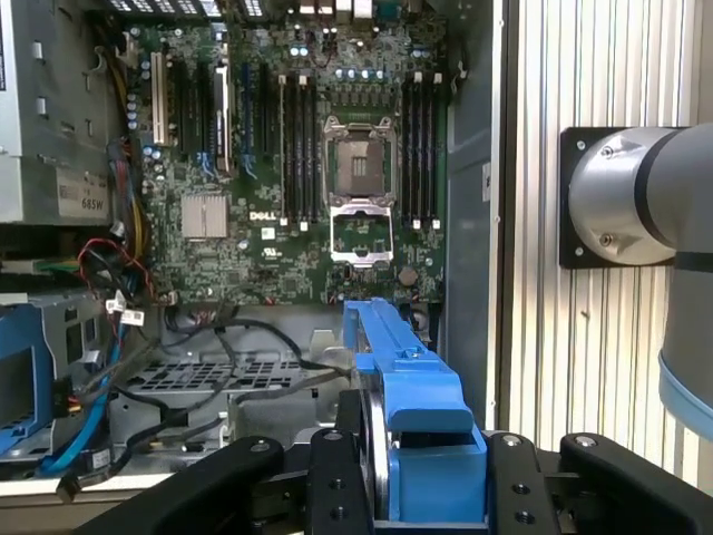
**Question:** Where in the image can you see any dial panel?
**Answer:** Not found.

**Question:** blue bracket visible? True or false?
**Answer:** True.

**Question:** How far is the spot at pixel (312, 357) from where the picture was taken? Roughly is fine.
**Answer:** 0.39 m.

